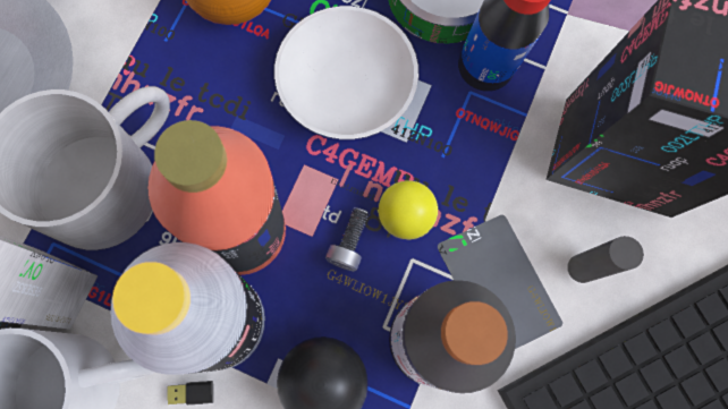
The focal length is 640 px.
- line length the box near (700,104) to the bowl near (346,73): 24 centimetres
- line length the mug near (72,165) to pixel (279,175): 15 centimetres
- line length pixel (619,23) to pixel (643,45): 81 centimetres
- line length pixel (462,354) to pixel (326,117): 22 centimetres
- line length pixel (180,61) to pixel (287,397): 26 centimetres
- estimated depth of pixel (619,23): 108 centimetres
